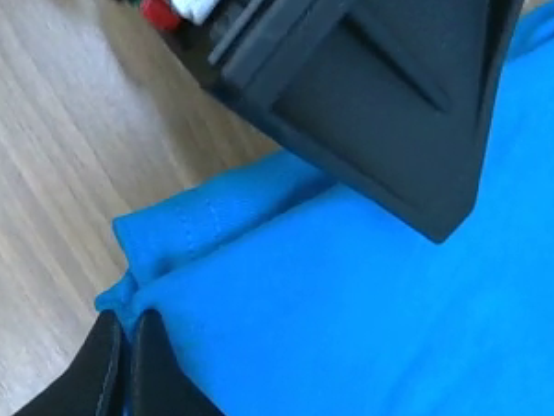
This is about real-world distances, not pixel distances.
1. How far apart, point to point, are the spot at pixel (x=19, y=172) and the spot at pixel (x=242, y=21)? Roughly is fine. Use a full sentence.
The 3D distance between the spot at pixel (x=19, y=172) and the spot at pixel (x=242, y=21) comes to 13 cm.
2. How far apart, point to point, are the spot at pixel (x=416, y=168) and the spot at pixel (x=175, y=127)? Roughly is fine. Use a full sentence.
The 3D distance between the spot at pixel (x=416, y=168) and the spot at pixel (x=175, y=127) comes to 9 cm.
3. How far apart, point to point, are the spot at pixel (x=52, y=389) and the spot at pixel (x=501, y=260)? Roughly is fine. Use a full sentence.
The 3D distance between the spot at pixel (x=52, y=389) and the spot at pixel (x=501, y=260) comes to 17 cm.
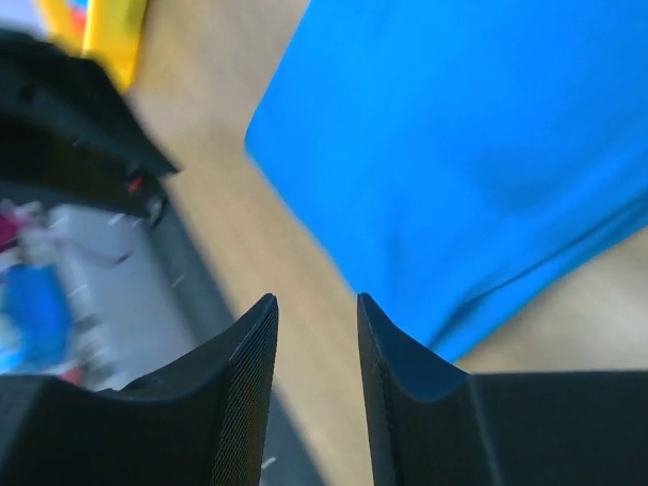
4. How far apart, point to point, are the spot at pixel (x=317, y=414) and the spot at pixel (x=378, y=239)? Roughly is fine. Use a full sentence.
The 3D distance between the spot at pixel (x=317, y=414) and the spot at pixel (x=378, y=239) comes to 20 cm.
5. How far apart, point to point, are the spot at pixel (x=271, y=64) and the spot at pixel (x=75, y=424)? Roughly is fine. Use a full sentence.
The 3D distance between the spot at pixel (x=271, y=64) and the spot at pixel (x=75, y=424) comes to 34 cm.
6. How far apart, point to point, are the spot at pixel (x=515, y=303) and the spot at pixel (x=298, y=469)? Roughly is fine. Use a full sentence.
The 3D distance between the spot at pixel (x=515, y=303) and the spot at pixel (x=298, y=469) comes to 30 cm.
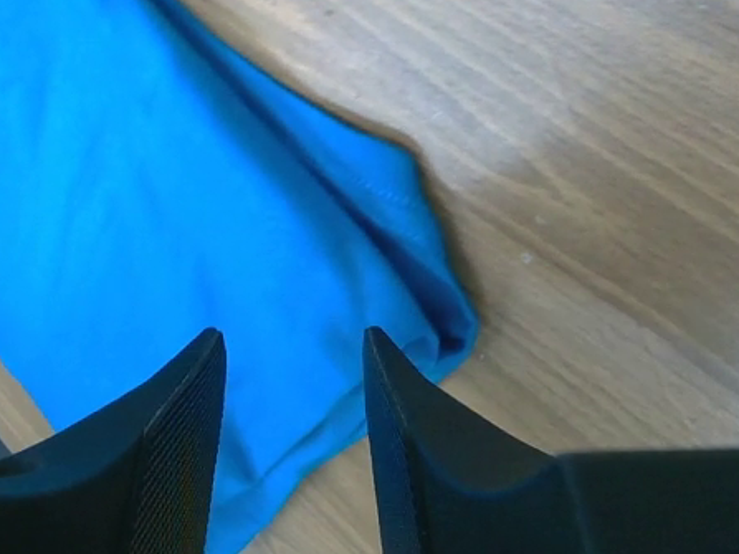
7. How far apart, point to point, are the spot at pixel (x=52, y=30) and the spot at pixel (x=318, y=460)? Roughly is fine. Use a full sentence.
The 3D distance between the spot at pixel (x=52, y=30) and the spot at pixel (x=318, y=460) comes to 18 cm.
8. How far apart, point to point, are the spot at pixel (x=185, y=174) and the spot at pixel (x=450, y=197)? Roughly is fine. Use a full sentence.
The 3D distance between the spot at pixel (x=185, y=174) and the spot at pixel (x=450, y=197) comes to 9 cm.
9. How far apart, point to point, are the spot at pixel (x=131, y=78) and the spot at pixel (x=521, y=86)? Roughly is fine. Use a full sentence.
The 3D distance between the spot at pixel (x=131, y=78) and the spot at pixel (x=521, y=86) comes to 12 cm.
